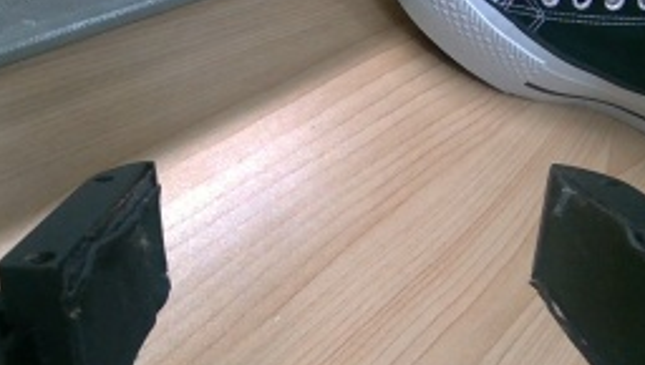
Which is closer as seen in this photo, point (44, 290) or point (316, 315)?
point (44, 290)

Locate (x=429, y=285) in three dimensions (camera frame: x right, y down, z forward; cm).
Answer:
(4.2, 4.1, 21.6)

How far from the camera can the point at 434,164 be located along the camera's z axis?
0.25m

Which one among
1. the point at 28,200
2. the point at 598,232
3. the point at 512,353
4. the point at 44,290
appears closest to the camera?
the point at 44,290

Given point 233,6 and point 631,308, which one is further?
point 233,6

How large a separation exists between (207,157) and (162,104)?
2.8 centimetres

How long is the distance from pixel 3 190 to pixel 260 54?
0.389 ft

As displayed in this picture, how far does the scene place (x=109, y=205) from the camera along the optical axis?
86mm

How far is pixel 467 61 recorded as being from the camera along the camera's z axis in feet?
0.94

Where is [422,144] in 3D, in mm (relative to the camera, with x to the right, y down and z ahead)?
(46, -17, 254)

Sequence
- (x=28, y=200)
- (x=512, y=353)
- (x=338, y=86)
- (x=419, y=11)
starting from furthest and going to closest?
(x=419, y=11) > (x=338, y=86) > (x=512, y=353) > (x=28, y=200)

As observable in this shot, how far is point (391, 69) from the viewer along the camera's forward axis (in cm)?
27.1

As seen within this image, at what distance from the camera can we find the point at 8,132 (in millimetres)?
184

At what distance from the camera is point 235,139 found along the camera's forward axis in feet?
0.71

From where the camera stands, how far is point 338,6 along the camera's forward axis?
0.916 ft

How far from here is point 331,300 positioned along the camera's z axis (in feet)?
0.65

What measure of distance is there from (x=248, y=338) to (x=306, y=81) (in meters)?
0.12

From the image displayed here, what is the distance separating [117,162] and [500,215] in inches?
6.52

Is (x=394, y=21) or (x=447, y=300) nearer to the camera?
(x=447, y=300)

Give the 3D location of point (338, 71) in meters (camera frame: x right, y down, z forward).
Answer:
(0.007, -0.051, 0.257)

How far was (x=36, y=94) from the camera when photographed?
195mm

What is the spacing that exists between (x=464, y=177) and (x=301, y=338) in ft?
0.38

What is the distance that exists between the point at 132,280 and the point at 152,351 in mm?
86
